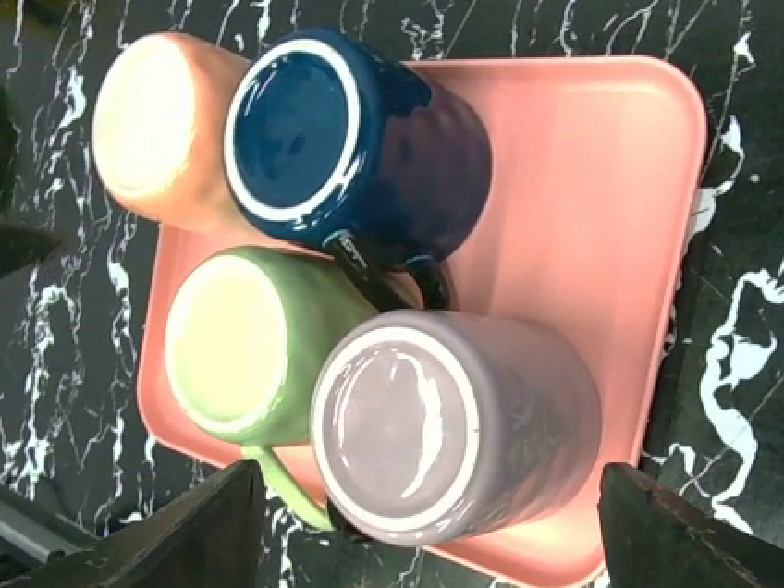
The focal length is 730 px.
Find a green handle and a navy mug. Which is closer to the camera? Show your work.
Green handle: at (285, 485), depth ≈ 30.6 cm
Navy mug: at (359, 161), depth ≈ 26.3 cm
Compare the depths: 26.3 < 30.6
Answer: navy mug
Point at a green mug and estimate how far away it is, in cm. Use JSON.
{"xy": [259, 317], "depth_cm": 28.1}
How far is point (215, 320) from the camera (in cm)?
29.4
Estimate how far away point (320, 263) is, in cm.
29.5
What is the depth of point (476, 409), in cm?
23.2
